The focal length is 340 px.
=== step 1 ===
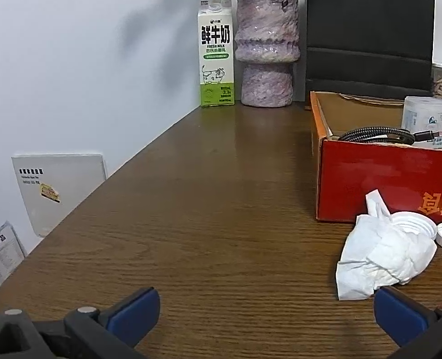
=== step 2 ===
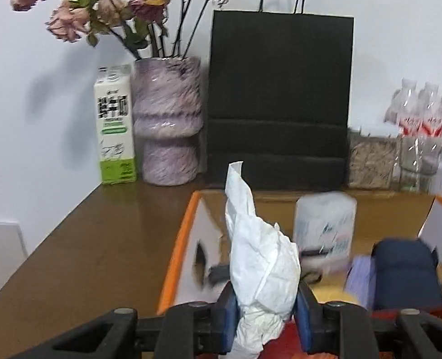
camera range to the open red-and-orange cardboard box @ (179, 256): 27.9 cm.
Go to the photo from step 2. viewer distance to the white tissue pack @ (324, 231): 33.7 cm.
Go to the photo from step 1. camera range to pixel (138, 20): 79.2 cm.
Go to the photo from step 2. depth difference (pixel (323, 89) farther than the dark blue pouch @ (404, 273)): 27.9 cm.
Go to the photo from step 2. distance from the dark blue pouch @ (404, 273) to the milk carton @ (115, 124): 56.4 cm.
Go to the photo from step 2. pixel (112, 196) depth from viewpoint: 61.7 cm.
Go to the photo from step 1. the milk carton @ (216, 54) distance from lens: 68.5 cm.
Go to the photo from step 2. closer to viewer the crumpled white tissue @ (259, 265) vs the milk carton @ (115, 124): The crumpled white tissue.
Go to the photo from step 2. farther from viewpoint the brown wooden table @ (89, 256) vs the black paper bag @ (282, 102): The black paper bag.
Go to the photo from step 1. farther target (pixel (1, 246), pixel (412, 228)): Pixel (1, 246).
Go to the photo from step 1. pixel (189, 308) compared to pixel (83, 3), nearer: Pixel (189, 308).
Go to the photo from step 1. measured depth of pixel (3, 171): 113.8 cm.
